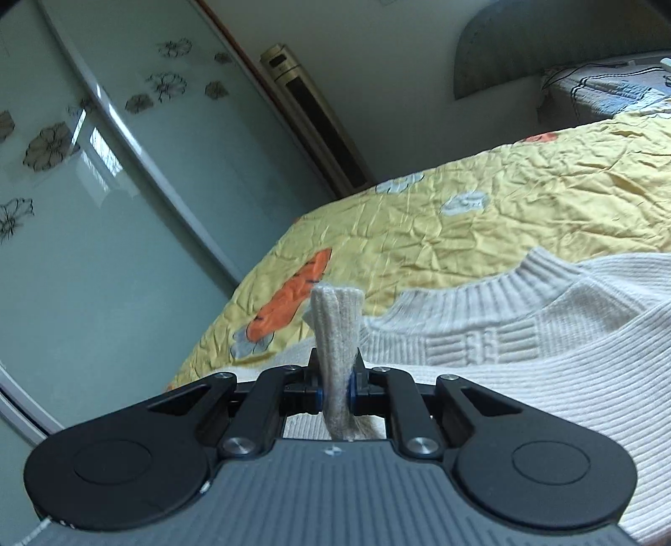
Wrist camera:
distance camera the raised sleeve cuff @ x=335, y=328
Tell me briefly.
Approximately 101 mm.

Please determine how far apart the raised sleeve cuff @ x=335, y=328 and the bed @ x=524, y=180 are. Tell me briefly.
Roughly 393 mm in a straight line.

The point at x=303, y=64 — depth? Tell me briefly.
Close to 1120 mm.

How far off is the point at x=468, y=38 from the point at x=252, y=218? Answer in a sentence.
It comes to 1099 mm.

